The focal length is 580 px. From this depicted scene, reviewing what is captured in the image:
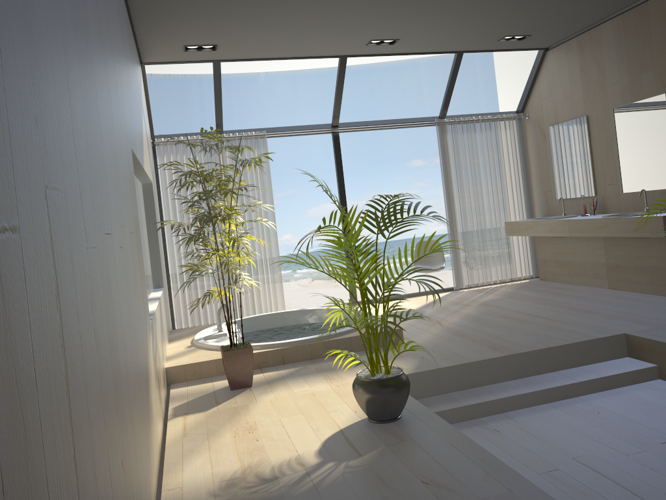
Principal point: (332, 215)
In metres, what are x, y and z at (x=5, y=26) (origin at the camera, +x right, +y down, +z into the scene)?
(-0.50, -0.29, 0.87)

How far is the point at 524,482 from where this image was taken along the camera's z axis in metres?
2.14

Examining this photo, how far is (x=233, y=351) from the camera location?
377cm

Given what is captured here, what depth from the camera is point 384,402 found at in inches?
112

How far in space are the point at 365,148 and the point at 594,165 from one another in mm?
11317

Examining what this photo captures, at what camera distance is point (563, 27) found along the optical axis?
19.5ft

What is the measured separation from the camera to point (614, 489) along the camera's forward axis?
99.5 inches

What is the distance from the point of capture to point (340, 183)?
6755 mm

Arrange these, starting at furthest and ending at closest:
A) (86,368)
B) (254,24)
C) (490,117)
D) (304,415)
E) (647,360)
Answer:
(490,117)
(254,24)
(647,360)
(304,415)
(86,368)

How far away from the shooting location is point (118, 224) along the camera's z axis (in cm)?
212

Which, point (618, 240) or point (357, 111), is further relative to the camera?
point (357, 111)

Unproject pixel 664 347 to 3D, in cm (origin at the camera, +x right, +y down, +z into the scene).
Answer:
(219, 88, 381)

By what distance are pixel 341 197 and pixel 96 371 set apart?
18.0 feet

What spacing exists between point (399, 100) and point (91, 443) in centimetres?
1678

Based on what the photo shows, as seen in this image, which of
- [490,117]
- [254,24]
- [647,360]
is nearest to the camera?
[647,360]

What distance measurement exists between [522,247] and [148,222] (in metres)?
4.58

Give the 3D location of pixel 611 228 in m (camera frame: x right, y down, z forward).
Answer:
(2.57, 0.12, 5.31)

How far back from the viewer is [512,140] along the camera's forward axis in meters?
7.23

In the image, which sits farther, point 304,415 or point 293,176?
point 293,176

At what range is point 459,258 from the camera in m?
6.99

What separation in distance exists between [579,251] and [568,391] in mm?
3036

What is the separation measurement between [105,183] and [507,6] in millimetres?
4377

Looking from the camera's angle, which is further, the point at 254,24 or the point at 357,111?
the point at 357,111
